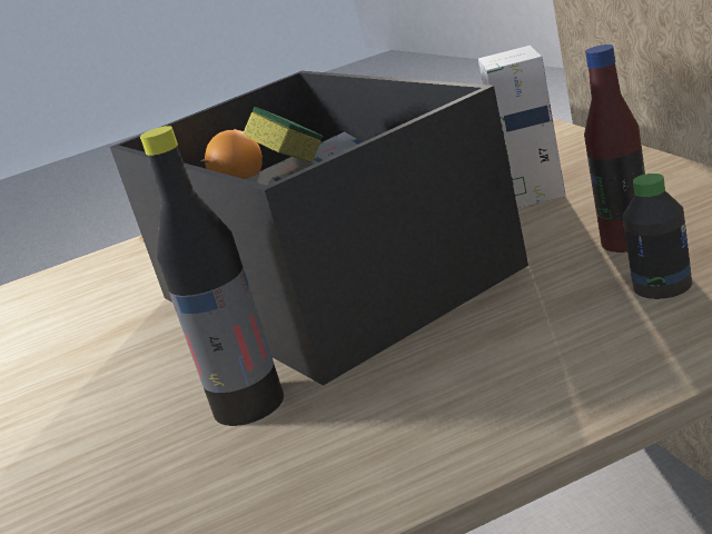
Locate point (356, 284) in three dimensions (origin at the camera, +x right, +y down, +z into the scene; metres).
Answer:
(0.001, 0.018, 1.010)

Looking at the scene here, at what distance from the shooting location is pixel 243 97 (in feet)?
4.359

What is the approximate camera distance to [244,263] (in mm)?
1045

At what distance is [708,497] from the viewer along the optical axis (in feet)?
5.970

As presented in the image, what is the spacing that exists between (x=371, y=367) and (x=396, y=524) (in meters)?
0.260

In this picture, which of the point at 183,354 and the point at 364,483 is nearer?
the point at 364,483

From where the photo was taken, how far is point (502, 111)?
1.263m

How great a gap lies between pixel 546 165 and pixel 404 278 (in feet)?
1.155

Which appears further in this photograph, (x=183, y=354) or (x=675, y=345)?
(x=183, y=354)

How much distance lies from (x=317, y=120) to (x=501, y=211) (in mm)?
384

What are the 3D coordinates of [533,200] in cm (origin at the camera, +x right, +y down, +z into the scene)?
(23.8, -8.9, 131.4)

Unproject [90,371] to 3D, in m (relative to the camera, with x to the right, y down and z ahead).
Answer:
(-0.321, 0.126, 1.185)

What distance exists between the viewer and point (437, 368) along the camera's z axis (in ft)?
3.249

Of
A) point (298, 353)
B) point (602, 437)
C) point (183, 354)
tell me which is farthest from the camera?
point (183, 354)

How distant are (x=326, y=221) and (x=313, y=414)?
191 millimetres

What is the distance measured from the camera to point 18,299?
1.471m

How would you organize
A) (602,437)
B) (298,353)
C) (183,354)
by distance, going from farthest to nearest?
1. (183,354)
2. (298,353)
3. (602,437)

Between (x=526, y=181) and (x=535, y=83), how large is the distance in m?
0.131

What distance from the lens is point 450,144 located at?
1.044 m

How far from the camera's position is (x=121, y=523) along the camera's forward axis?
88.1cm

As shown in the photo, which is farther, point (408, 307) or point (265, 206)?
point (408, 307)

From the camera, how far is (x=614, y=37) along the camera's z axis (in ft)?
5.315

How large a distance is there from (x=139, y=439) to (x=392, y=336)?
0.285m
